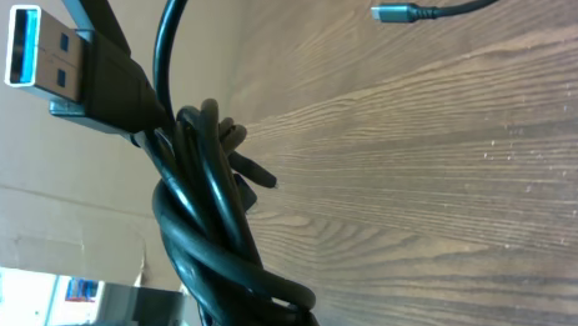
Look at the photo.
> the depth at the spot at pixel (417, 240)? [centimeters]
Somewhere near 35.5 cm.
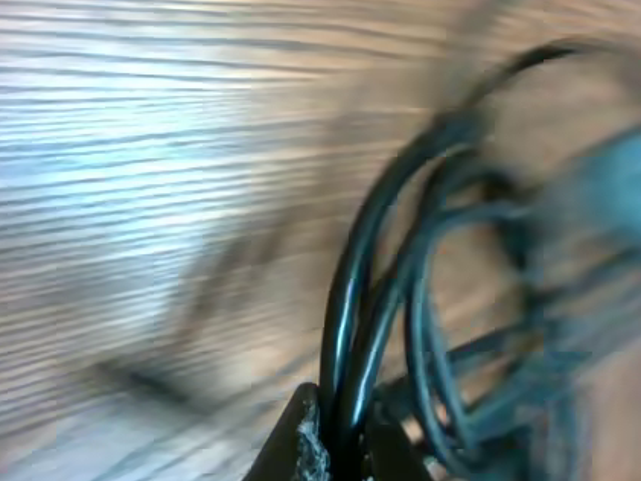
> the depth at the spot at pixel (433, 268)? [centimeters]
Somewhere near 24.0 cm.
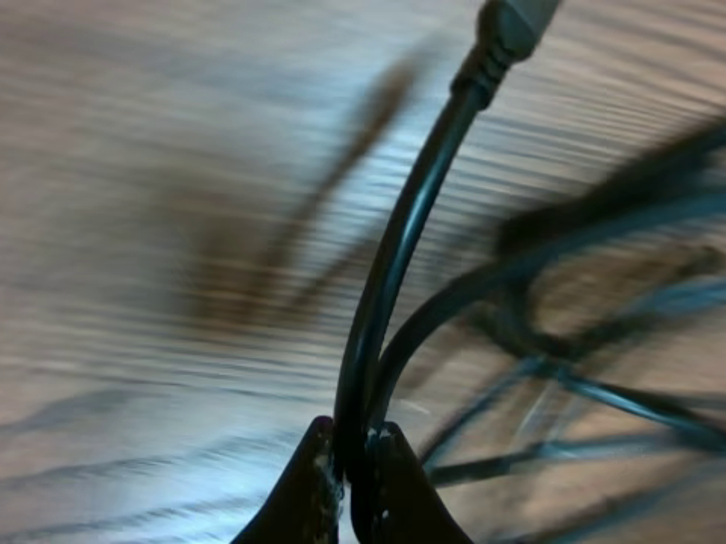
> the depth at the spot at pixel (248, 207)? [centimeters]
Somewhere near 13.3 cm.
